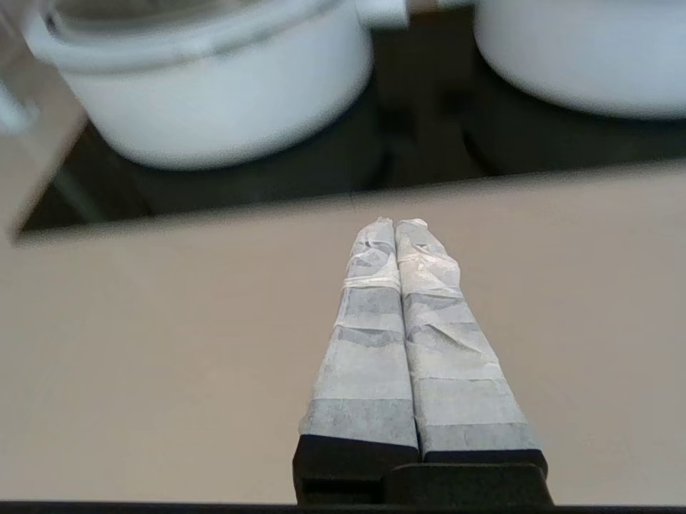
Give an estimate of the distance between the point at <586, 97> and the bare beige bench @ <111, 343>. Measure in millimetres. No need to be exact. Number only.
423
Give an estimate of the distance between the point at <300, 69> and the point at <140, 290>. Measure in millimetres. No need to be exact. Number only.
223
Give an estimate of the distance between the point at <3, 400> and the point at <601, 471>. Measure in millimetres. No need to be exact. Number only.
367
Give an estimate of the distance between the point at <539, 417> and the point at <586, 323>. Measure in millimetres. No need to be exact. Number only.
68
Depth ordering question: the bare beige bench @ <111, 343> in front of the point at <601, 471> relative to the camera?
no
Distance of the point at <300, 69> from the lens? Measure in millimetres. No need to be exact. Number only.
399
